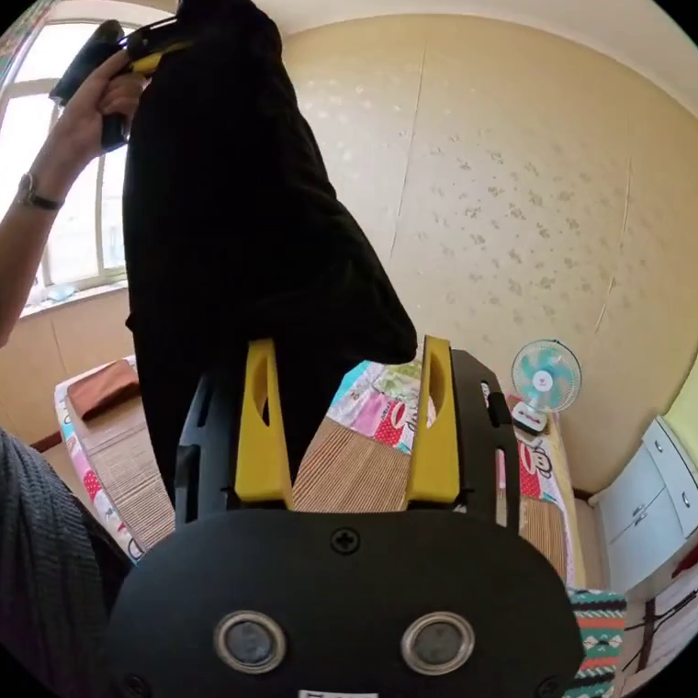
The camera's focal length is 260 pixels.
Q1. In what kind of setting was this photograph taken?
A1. The photograph was taken in a bedroom.

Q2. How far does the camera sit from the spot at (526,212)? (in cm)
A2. 114.8cm

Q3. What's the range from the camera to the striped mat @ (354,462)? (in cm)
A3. 93.5cm

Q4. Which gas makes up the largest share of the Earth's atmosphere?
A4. Nitrogen

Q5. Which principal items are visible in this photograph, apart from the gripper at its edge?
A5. The visible items include a bed, a dark piece of fabric, an electric fan, a white cabinet and a window.

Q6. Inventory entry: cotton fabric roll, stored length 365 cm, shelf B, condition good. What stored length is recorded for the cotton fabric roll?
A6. 365 cm

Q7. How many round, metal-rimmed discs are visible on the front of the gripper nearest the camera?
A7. Two

